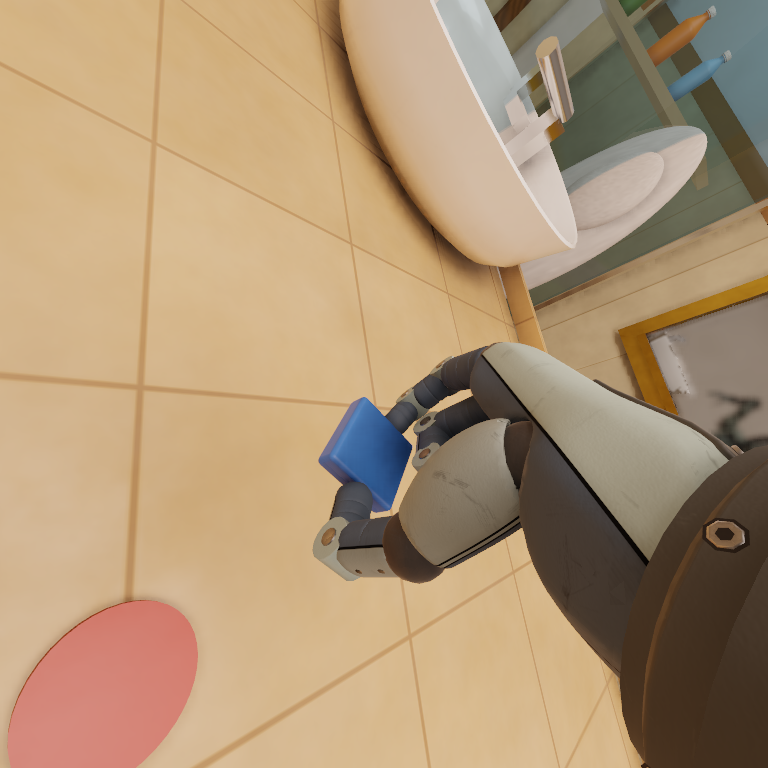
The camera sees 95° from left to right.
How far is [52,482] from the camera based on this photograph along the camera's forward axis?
0.173 meters

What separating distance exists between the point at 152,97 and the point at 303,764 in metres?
0.485

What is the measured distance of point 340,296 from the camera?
0.370m

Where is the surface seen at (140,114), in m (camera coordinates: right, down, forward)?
(-0.188, -0.208, 0.271)

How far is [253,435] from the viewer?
0.833 feet

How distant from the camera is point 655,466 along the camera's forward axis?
55mm

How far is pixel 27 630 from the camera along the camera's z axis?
0.502ft

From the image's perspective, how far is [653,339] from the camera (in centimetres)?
146.5

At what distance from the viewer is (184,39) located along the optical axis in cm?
32.8

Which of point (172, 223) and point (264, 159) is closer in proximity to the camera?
point (172, 223)

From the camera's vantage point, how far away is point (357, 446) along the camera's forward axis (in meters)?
0.133

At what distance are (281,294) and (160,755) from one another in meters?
0.297

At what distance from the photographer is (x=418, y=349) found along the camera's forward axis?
0.444 meters

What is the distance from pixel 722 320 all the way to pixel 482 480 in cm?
178.9

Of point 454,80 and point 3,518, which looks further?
point 454,80

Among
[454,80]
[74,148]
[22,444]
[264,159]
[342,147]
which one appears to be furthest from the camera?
[342,147]

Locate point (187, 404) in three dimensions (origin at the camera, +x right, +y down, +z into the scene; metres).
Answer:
(-0.128, 0.013, 0.229)

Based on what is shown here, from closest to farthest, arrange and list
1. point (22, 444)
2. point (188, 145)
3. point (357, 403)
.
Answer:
1. point (357, 403)
2. point (22, 444)
3. point (188, 145)

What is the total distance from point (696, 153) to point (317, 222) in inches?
45.01

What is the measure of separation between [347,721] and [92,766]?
0.482ft

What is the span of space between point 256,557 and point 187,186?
0.285 m

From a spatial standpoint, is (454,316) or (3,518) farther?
(454,316)

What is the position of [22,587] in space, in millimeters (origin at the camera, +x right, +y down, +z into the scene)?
(-160, 90, 156)
